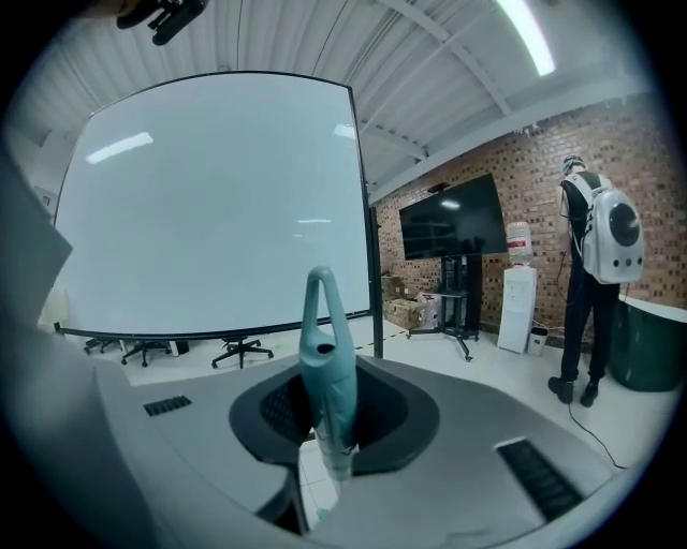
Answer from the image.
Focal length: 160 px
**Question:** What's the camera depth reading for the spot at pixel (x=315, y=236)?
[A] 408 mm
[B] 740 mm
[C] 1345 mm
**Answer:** [A] 408 mm

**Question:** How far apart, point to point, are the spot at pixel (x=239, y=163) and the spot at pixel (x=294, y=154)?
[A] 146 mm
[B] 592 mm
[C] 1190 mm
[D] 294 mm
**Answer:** [A] 146 mm

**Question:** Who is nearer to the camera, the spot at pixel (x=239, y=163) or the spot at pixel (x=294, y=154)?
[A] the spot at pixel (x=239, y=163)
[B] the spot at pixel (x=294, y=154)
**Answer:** [A] the spot at pixel (x=239, y=163)

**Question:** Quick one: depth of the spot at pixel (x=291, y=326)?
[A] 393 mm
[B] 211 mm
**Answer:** [A] 393 mm

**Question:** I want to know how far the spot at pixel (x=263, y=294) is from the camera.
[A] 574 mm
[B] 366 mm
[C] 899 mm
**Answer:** [B] 366 mm

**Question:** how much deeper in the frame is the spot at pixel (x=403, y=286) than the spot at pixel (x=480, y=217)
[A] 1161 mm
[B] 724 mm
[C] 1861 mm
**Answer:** [C] 1861 mm

